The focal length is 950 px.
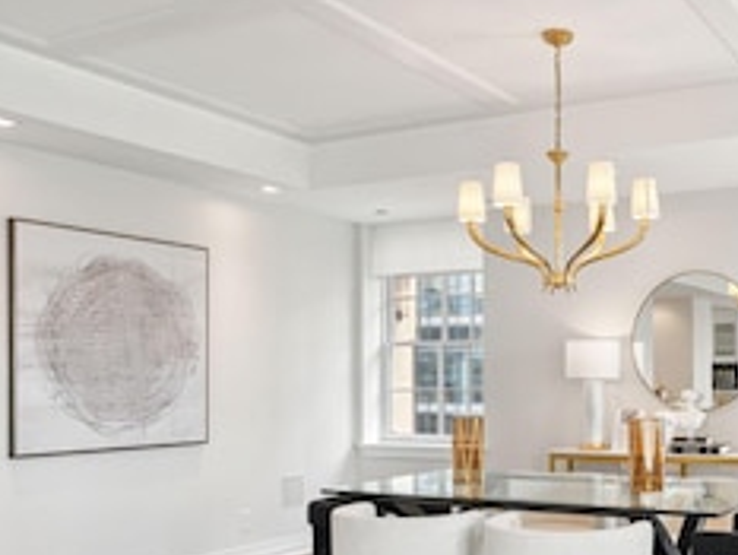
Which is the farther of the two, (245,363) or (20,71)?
(245,363)

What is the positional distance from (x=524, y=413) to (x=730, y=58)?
9.91ft

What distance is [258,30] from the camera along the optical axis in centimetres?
448

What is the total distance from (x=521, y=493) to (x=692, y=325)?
7.88ft

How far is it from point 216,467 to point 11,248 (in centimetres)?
182

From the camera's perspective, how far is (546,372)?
21.1 ft

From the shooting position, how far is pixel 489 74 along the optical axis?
482 centimetres

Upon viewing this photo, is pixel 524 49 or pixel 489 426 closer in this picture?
pixel 524 49

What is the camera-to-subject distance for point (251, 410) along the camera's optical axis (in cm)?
676

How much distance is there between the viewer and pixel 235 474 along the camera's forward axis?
6.58 m

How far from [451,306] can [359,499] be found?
3.33 metres

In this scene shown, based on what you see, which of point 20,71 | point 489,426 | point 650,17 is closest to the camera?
point 650,17

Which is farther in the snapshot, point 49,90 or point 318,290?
point 318,290

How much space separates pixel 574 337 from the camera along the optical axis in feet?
20.7

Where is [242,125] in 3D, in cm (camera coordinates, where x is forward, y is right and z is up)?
(607, -67, 86)

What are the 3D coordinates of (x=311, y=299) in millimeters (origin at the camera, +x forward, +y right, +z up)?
(7302, -364, -181)

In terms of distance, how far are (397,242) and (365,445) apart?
1.59 metres

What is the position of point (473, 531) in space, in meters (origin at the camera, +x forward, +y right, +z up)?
(3.59, 0.40, -0.97)

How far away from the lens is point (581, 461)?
5.92 m

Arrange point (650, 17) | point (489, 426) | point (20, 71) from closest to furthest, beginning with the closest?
point (650, 17) < point (20, 71) < point (489, 426)

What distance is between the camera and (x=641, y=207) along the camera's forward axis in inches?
155

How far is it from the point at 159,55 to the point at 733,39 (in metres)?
2.63

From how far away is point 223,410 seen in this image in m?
6.55
